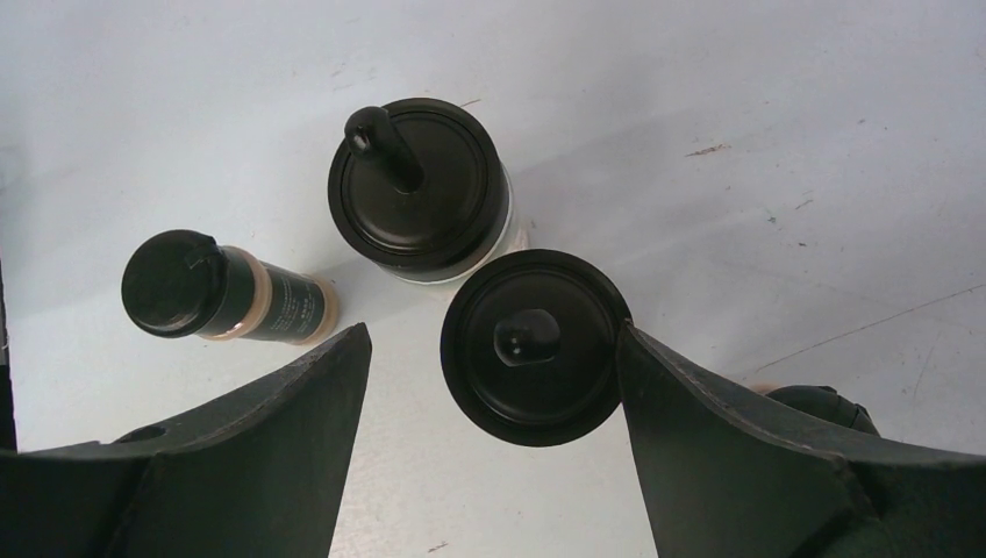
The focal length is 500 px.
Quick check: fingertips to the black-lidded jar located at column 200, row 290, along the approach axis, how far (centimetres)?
3.0 centimetres.

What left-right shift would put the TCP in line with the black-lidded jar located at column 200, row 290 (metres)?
Left by 0.106 metres.

